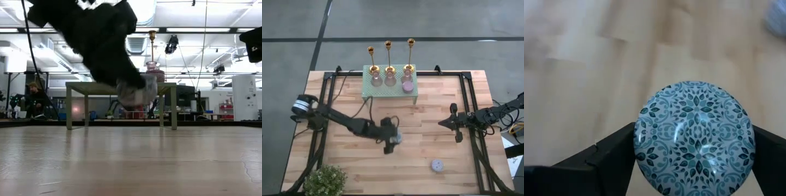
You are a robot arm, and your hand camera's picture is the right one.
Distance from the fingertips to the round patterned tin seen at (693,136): 3 cm.
